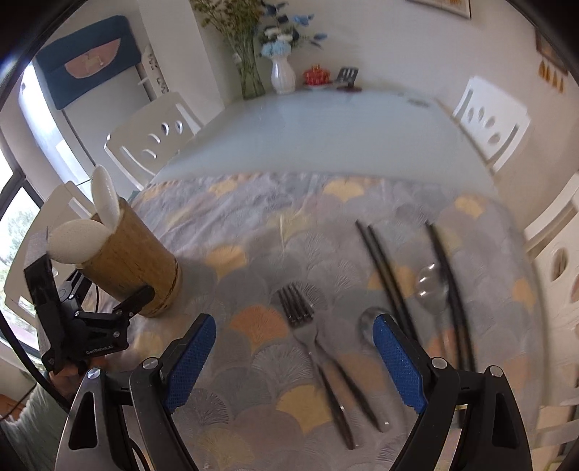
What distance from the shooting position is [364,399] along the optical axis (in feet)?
0.515

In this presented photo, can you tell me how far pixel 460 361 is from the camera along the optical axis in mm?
149

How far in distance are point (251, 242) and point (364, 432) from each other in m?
0.241

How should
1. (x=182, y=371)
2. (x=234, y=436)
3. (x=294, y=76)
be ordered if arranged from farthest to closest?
(x=294, y=76) → (x=234, y=436) → (x=182, y=371)

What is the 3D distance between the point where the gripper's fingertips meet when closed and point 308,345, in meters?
0.080

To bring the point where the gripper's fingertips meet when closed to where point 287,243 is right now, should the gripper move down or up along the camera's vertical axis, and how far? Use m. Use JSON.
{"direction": "up", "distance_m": 0.053}

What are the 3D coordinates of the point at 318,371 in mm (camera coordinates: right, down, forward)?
(24, 101, 179)

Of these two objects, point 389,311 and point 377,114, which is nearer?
point 389,311

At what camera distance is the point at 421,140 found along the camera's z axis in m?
0.370

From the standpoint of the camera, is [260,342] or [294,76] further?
[294,76]

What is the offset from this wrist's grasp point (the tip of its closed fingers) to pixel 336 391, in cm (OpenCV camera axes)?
(3.8, 8.0, 3.7)

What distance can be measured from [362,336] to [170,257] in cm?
23.5

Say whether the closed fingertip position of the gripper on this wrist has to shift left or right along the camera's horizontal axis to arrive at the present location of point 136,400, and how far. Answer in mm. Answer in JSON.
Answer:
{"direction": "left", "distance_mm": 53}

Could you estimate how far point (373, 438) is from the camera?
0.134 metres

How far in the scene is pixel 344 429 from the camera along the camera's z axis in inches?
5.69

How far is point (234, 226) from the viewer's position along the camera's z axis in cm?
29.1

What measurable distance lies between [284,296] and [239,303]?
0.160 ft

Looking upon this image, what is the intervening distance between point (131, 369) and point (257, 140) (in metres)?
0.486

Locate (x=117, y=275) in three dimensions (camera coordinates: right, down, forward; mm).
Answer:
(-171, 18, 171)

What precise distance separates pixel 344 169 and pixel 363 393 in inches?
12.21

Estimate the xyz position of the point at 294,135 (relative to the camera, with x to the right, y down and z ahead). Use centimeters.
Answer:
(0.8, -26.4, 43.3)

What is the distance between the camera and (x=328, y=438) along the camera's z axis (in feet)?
0.465

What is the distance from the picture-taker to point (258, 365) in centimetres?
19.0

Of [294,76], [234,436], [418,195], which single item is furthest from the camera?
[294,76]

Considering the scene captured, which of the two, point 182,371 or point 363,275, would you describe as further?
point 363,275

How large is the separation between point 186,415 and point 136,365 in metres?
0.096

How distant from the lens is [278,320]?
213mm
